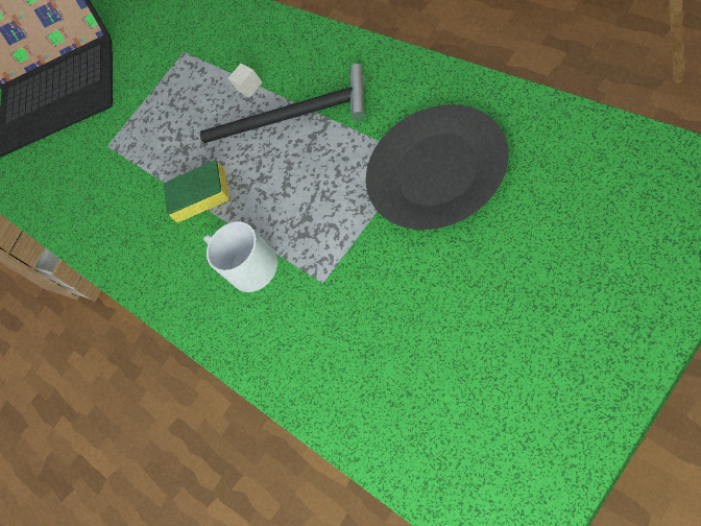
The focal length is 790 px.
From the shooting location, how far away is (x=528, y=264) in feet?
3.849

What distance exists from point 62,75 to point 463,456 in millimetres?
1280

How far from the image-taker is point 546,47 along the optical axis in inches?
95.60

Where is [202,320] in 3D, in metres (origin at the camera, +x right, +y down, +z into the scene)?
(-0.253, 0.099, 1.346)

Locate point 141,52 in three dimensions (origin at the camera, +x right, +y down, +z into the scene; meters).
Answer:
(-0.464, -0.466, 1.735)

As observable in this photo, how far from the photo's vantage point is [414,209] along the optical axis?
4.188 ft

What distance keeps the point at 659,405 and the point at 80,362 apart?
78.71 inches

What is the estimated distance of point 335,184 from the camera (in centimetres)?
136.9

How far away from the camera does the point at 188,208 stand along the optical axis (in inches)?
56.48

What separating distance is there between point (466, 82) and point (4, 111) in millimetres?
1103

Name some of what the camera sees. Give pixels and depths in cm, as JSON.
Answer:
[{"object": "hammer", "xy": [299, 109], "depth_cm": 144.7}, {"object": "mug", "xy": [236, 250], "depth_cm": 136.6}, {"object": "laptop", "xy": [41, 64], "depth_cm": 182.2}, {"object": "sponge", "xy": [196, 191], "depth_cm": 143.2}]

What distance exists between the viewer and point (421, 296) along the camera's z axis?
47.76 inches

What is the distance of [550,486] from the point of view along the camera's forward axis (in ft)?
3.367

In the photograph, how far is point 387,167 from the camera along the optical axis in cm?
133.1

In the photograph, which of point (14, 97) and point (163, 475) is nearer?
point (14, 97)

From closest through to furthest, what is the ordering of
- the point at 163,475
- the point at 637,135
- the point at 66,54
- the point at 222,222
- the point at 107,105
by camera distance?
the point at 637,135
the point at 222,222
the point at 107,105
the point at 66,54
the point at 163,475

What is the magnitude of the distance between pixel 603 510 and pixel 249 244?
1040 millimetres
